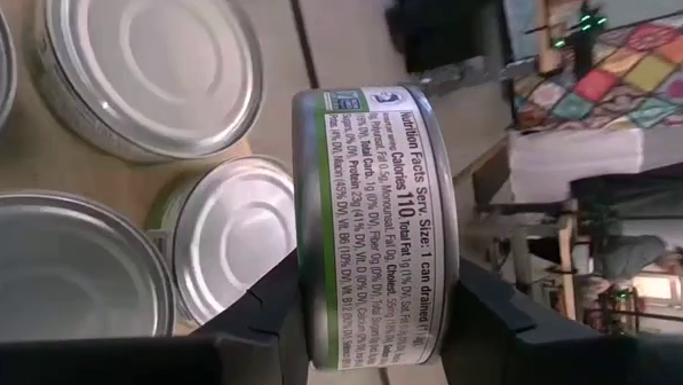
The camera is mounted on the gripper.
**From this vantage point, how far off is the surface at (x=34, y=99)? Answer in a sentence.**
The camera is separated from the surface at (x=34, y=99) by 5.4 in.

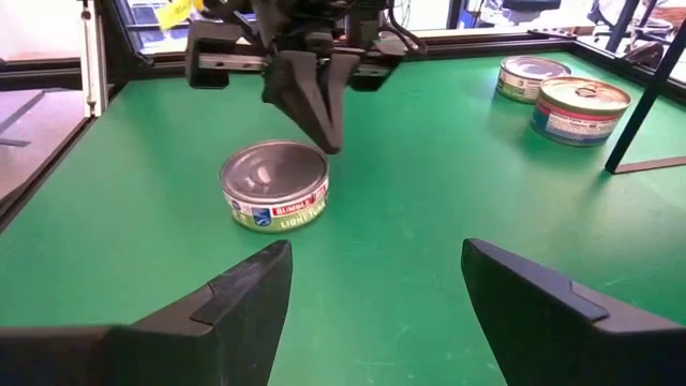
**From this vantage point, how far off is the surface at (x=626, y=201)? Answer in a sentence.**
The camera is separated from the surface at (x=626, y=201) by 11.5 in.

